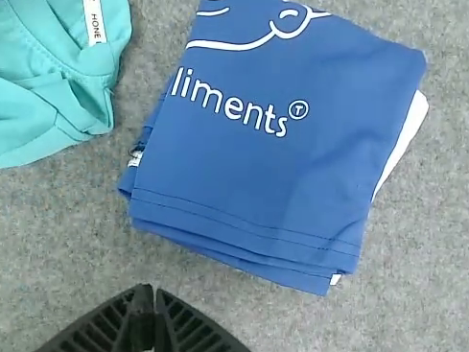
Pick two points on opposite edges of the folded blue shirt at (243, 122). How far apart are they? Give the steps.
True span ~ 14.4 cm
Opposite edges: (167, 88), (381, 185)
Apparent span = sqrt((381 - 167)**2 + (185 - 88)**2) = 235 px
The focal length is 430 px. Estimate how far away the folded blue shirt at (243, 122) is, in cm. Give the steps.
Distance = focal length * true span / apparent span = 430 * 14.4 / 235 = 26.3 cm
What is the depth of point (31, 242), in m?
0.265
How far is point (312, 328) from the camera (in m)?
0.320
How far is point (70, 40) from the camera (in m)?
0.249
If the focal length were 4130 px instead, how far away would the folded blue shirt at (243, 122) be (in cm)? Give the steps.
Distance = focal length * true span / apparent span = 4130 * 14.4 / 235 = 253.1 cm
